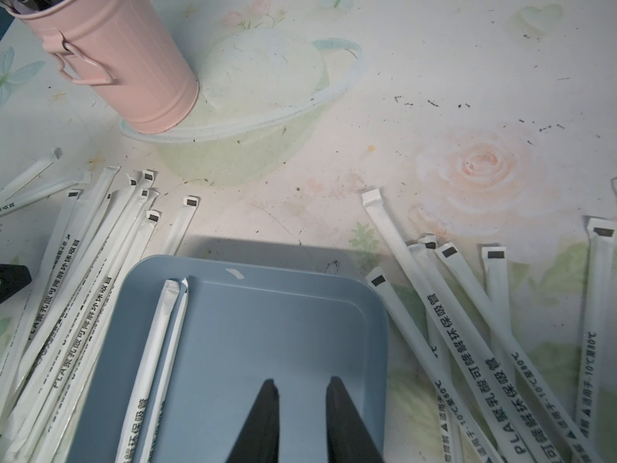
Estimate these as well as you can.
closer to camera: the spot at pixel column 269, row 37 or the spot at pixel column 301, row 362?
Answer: The spot at pixel column 301, row 362.
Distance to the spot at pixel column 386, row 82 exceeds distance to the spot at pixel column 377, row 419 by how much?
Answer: About 0.106 m.
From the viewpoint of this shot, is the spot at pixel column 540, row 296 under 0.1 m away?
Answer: Nope.
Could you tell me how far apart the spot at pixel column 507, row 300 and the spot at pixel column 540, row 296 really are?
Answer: About 0.023 m.
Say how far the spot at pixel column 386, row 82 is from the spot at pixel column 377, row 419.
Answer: About 0.268 m.
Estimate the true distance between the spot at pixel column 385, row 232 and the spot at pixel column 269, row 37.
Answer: About 0.259 m.
